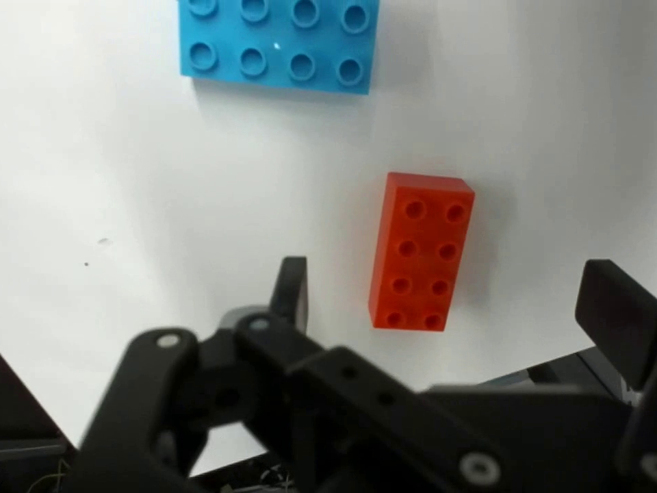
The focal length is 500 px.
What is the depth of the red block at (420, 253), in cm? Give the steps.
Physical span ≈ 6.8 cm
Edges: (409, 330), (432, 176)
Span in the image = √((432 − 409)² + (330 − 176)²) = 156 px
Depth = focal length × physical span ÷ span in the image = 500 × 6.8 ÷ 156 = 21.8 cm
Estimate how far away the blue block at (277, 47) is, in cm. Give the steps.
Physical span ≈ 6.7 cm
Edges: (178, 47), (374, 47)
Span in the image = 374 − 178 = 196 px
Depth = focal length × physical span ÷ span in the image = 500 × 6.7 ÷ 196 = 17.1 cm
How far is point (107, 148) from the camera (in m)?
0.203
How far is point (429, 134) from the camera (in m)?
0.209
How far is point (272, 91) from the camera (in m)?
0.199
